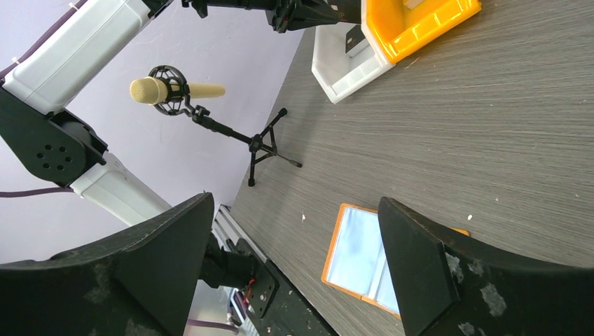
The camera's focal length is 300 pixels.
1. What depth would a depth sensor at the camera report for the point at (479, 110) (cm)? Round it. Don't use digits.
thirty-two centimetres
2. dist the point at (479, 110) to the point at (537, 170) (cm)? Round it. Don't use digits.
nine centimetres
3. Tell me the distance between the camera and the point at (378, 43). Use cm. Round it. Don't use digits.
forty-one centimetres
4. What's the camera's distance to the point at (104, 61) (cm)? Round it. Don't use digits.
thirty-six centimetres
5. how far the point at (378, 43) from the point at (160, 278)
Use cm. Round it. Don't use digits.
forty-one centimetres
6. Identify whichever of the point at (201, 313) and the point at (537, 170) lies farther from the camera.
the point at (201, 313)
